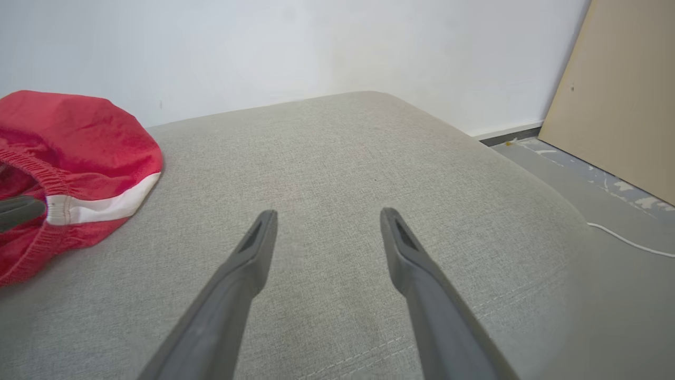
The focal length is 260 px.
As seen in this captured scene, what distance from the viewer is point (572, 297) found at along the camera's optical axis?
0.212m

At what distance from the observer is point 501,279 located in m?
0.202

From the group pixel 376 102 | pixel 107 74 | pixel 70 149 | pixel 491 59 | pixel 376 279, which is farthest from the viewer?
pixel 491 59

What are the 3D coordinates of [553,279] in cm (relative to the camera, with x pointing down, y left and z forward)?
(5.8, -18.1, 21.0)

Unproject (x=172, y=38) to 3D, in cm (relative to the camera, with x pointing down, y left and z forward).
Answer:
(-36.4, 35.1, 52.5)

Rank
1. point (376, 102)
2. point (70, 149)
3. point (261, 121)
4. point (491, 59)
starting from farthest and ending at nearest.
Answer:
point (491, 59) > point (376, 102) > point (261, 121) > point (70, 149)

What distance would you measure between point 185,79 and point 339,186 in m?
0.538

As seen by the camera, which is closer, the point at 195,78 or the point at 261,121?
the point at 261,121

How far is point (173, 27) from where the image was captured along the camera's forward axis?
515 millimetres

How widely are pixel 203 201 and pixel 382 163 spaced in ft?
0.640

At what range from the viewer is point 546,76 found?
856mm

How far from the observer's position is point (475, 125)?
88.8cm

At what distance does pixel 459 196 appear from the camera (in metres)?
0.257

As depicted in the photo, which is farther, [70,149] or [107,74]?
[107,74]

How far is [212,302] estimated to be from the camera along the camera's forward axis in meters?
0.068

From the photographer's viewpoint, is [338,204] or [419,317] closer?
[419,317]

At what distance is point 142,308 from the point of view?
0.184m

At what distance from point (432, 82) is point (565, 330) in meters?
0.728

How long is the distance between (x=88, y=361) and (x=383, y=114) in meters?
0.436

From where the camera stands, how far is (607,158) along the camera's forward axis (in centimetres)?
78.4

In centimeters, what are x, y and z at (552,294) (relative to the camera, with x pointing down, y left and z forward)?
(7.0, -17.8, 20.7)

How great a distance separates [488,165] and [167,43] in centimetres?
65.7

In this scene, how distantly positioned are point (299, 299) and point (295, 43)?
61.9 centimetres
